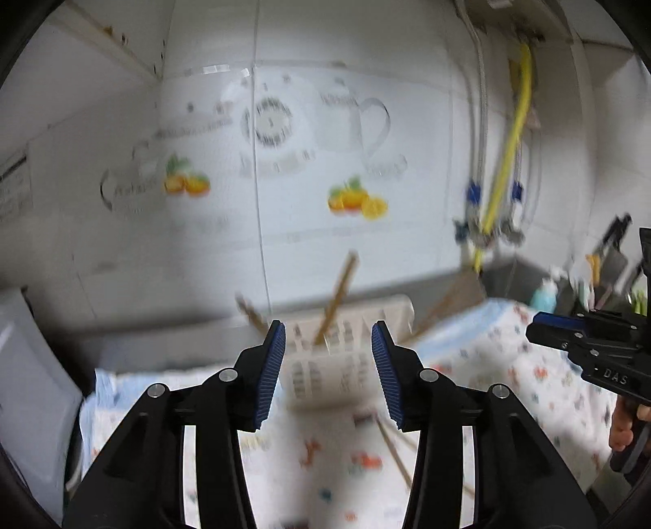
Can you estimate how far the cream slotted utensil holder at pixel (x=346, y=349) is from the spot at pixel (x=407, y=69)? Roughly is fine.
About 42 cm
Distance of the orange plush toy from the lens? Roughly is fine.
Not visible
Are the camera and the spot at pixel (x=397, y=216) separated by more than 64 cm?
Nope
